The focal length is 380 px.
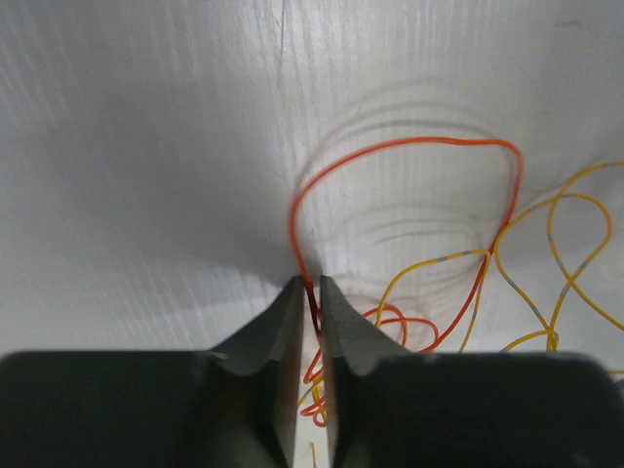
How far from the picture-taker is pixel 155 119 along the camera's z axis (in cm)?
10.5

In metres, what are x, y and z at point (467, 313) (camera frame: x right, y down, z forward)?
(0.084, 0.035, 0.189)

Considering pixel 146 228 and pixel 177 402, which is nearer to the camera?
pixel 177 402

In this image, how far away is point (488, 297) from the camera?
187 mm

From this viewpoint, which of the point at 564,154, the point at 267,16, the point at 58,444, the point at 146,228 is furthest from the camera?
the point at 564,154

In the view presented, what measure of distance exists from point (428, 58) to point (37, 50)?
0.344ft

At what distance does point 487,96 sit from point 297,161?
0.069 metres

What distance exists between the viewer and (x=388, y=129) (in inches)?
4.88

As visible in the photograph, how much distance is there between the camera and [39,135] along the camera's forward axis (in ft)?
0.330

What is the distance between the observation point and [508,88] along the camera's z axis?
12.7 cm

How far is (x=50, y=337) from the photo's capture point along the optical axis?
5.36 inches

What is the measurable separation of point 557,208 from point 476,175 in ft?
0.169

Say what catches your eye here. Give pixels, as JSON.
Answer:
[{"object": "red cable", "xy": [410, 140]}, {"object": "yellow cables", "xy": [561, 273]}]

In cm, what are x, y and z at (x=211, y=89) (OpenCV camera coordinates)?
(-2.5, -4.2, 10.5)

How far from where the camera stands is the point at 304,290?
5.95 inches

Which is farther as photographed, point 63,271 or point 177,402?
point 63,271

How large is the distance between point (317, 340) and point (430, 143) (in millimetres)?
97

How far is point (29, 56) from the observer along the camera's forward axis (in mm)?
91
